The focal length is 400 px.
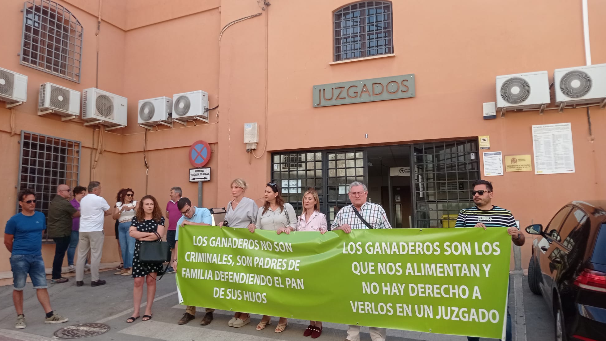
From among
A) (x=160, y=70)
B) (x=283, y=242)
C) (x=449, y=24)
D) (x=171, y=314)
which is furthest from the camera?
(x=160, y=70)

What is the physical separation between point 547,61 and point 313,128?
448cm

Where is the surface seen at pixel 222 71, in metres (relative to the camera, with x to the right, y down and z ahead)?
(-1.94, -2.39, 9.58)

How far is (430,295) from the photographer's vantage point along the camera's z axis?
13.7 ft

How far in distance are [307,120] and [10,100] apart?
20.1 ft

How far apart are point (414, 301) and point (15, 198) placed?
841cm

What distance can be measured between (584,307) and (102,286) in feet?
25.4

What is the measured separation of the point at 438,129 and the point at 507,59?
5.65ft

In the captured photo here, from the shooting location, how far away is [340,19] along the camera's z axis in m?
8.65

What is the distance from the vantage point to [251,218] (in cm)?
559

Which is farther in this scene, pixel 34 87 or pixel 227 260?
pixel 34 87

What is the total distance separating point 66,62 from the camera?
31.7 ft

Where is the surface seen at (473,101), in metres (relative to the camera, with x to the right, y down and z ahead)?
(3.17, -1.28, 7.36)

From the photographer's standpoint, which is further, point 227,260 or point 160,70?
point 160,70

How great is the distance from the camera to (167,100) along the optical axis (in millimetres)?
10052

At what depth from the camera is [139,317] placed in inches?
229

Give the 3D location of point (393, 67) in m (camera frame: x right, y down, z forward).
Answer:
(1.82, -2.08, 7.96)

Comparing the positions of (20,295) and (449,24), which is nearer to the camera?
(20,295)

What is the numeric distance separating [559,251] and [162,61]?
9957 mm

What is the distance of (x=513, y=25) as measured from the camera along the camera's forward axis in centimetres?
728

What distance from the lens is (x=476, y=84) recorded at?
738 cm

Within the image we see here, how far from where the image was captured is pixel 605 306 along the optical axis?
10.1 feet

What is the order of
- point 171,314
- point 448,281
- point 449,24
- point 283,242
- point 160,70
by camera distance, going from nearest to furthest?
point 448,281, point 283,242, point 171,314, point 449,24, point 160,70
